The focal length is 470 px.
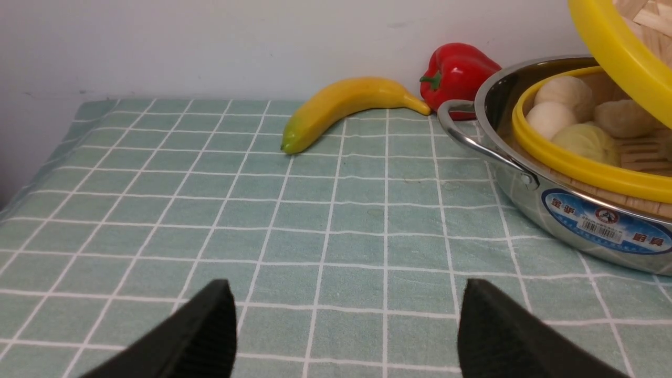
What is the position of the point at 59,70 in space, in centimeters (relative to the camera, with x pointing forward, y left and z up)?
(56.3, 32.8, 14.8)

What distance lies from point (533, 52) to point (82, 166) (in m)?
0.48

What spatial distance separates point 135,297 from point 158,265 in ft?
0.10

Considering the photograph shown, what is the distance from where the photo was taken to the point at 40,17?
525 mm

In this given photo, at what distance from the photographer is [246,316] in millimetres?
305

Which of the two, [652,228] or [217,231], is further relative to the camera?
[217,231]

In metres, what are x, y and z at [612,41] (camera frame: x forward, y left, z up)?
(0.256, -0.148, 0.083)

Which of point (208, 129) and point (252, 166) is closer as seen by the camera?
point (252, 166)

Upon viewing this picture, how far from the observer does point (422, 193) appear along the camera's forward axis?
0.41 meters

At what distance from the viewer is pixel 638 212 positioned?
280mm

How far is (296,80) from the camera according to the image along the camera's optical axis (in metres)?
0.56

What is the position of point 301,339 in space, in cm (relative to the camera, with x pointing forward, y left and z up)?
(29.1, 2.2, -8.9)

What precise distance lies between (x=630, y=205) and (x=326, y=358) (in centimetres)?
21.0

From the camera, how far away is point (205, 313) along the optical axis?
96mm

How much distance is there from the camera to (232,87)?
22.26 inches

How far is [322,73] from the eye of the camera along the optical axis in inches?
21.65

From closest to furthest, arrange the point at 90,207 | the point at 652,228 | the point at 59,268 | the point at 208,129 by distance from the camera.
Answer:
the point at 652,228 → the point at 59,268 → the point at 90,207 → the point at 208,129

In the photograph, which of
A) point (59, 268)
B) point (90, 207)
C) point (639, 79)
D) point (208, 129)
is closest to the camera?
point (639, 79)

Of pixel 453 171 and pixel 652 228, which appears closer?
pixel 652 228

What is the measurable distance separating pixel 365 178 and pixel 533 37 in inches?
9.95

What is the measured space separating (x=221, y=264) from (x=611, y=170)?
26.9 centimetres

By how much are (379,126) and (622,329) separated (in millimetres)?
297

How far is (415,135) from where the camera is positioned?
495 mm
